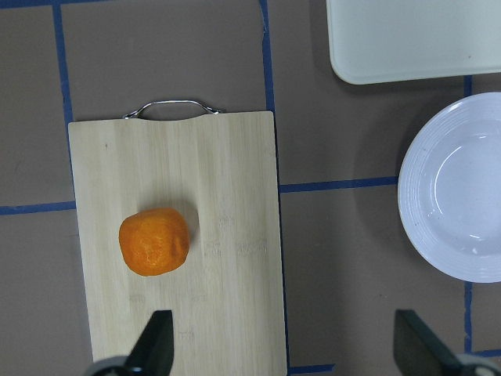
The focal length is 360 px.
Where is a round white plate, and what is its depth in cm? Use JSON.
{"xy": [449, 179], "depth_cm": 44.3}
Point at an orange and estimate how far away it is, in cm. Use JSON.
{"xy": [153, 236], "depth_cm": 37.8}
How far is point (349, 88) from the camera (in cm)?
43.9
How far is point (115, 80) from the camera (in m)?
0.435
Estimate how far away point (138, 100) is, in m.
0.438
